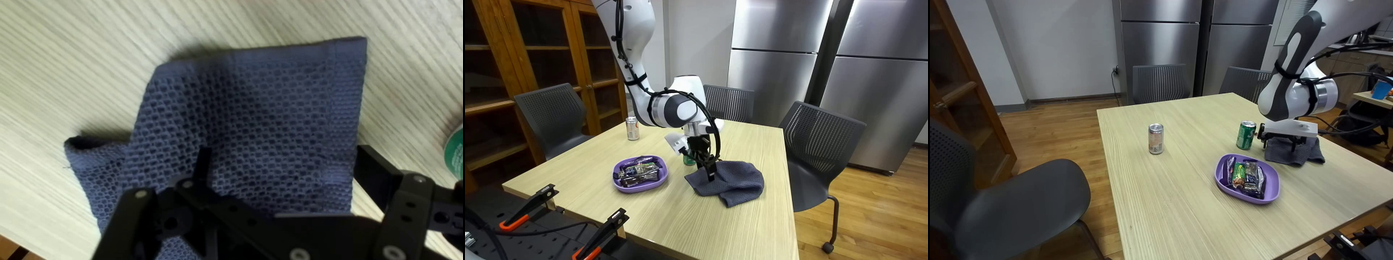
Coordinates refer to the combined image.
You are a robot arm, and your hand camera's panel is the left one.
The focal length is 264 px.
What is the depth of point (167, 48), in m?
0.155
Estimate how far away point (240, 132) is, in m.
0.164
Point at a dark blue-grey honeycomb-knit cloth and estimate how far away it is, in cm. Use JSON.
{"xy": [260, 108], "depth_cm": 15.9}
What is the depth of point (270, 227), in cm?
8.0
